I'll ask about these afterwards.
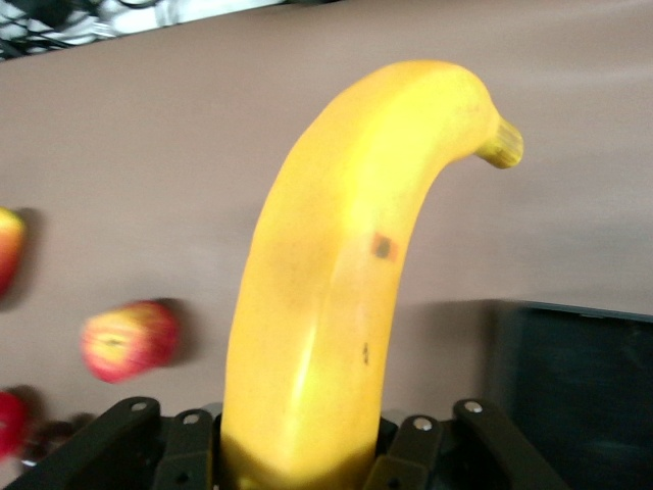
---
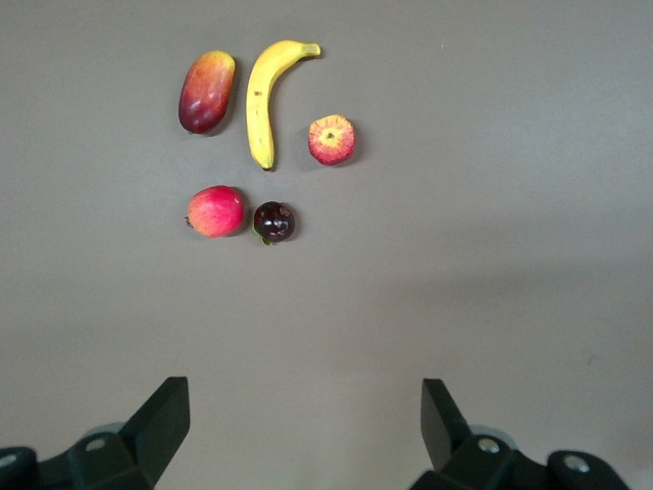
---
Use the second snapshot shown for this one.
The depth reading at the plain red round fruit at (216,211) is 560mm.
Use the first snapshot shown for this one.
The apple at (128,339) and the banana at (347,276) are 306mm apart.
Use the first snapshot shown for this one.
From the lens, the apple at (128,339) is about 336mm away.
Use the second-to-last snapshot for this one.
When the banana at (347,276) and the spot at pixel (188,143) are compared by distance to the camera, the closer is the banana at (347,276).
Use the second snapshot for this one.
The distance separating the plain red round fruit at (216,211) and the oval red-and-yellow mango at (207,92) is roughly 166mm.
